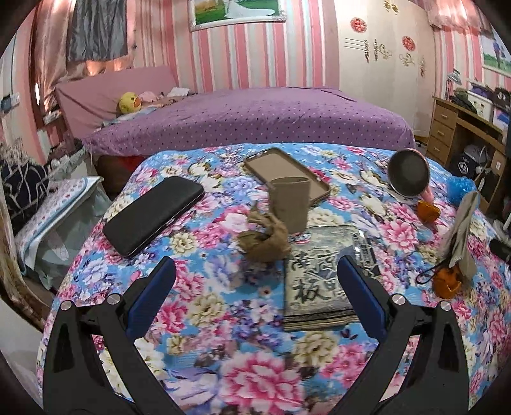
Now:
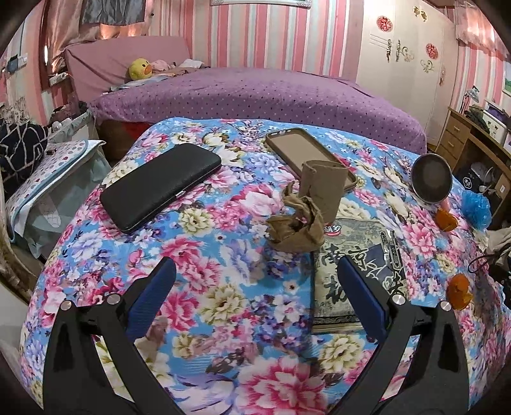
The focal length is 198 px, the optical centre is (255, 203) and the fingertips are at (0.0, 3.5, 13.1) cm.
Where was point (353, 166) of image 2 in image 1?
[328, 175]
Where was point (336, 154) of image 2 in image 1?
[310, 167]
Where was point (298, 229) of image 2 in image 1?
[263, 241]
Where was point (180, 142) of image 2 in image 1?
[169, 175]
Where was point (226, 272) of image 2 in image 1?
[209, 283]
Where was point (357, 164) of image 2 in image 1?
[332, 173]
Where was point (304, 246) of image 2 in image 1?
[271, 255]
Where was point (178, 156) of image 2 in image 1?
[166, 189]
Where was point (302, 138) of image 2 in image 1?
[278, 156]
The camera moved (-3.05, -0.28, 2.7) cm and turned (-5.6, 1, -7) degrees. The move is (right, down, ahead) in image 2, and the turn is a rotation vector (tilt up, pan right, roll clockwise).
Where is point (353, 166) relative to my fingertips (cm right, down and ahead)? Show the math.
In image 1: (328, 175)
Lens distortion: too large to triangulate
Estimated depth ≈ 26.8 cm
Right of the camera ≈ 14.8 cm
Down from the camera ≈ -5.6 cm
Offset = (right, down, depth) - fingertips = (14.8, -5.6, 26.8) - (0.0, 3.5, 13.1) = (14.8, -9.1, 13.7) cm
Between the fingers? no
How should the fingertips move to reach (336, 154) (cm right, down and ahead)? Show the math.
In image 1: (310, 167)
Lens distortion: too large to triangulate
Estimated depth ≈ 28.3 cm
Right of the camera ≈ 12.5 cm
Down from the camera ≈ -7.6 cm
Offset = (right, down, depth) - fingertips = (12.5, -7.6, 28.3) - (0.0, 3.5, 13.1) = (12.5, -11.1, 15.2) cm
Between the fingers? no
